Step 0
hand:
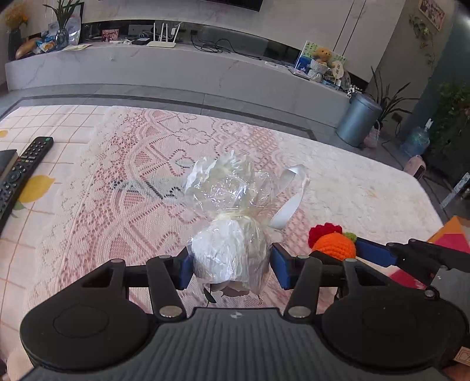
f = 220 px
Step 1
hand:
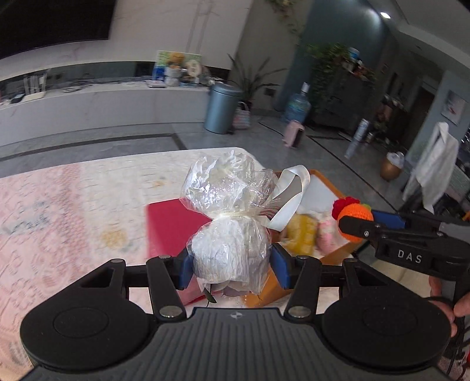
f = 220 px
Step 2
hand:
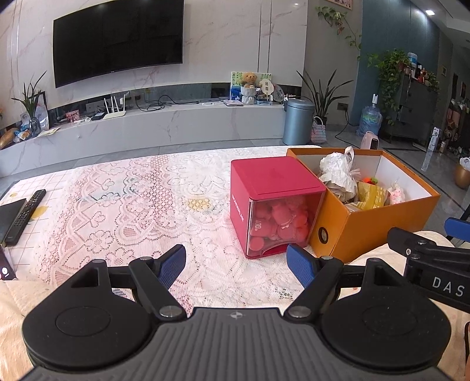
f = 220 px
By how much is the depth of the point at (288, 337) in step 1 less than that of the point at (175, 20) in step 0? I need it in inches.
44.0 inches
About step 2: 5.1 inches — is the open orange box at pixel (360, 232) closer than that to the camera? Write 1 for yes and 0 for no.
0
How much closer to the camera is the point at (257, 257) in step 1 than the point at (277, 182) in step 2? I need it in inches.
7.4 inches
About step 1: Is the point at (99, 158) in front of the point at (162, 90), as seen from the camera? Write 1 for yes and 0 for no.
1
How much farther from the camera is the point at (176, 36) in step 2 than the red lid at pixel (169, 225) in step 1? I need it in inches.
42.5 inches
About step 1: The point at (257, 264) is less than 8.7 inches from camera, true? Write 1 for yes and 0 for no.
1
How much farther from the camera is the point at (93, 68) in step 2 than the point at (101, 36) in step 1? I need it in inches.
10.9 inches
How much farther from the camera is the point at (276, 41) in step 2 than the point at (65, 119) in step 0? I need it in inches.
51.4 inches
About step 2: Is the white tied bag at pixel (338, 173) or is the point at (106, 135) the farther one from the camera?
the point at (106, 135)
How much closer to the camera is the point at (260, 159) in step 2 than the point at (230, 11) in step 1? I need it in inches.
41.4 inches
